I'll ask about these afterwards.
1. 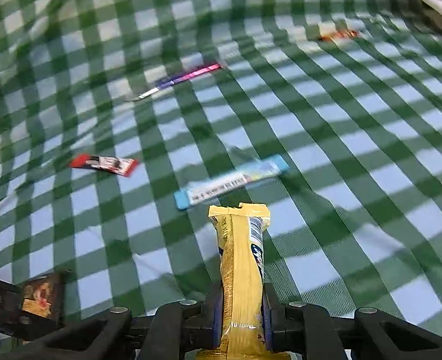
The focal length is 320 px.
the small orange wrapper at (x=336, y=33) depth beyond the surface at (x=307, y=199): 8.8 inches.
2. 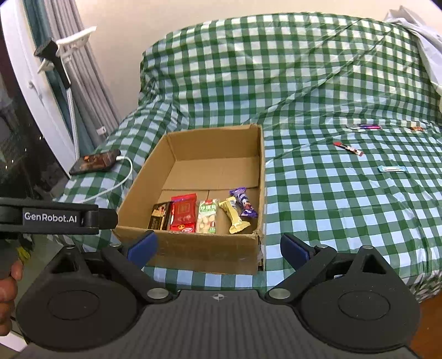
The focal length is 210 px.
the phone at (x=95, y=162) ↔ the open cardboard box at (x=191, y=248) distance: 13.7 inches.
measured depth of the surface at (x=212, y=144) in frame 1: 13.2 inches.
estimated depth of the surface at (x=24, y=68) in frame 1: 16.3 inches.
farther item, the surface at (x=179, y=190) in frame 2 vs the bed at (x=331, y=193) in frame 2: The surface at (x=179, y=190) in frame 2.
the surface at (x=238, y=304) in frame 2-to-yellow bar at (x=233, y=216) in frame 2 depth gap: 13.3 inches.
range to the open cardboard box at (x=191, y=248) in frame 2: 13.1 inches.
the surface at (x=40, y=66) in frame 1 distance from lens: 16.8 inches.
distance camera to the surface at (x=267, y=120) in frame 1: 13.7 inches.
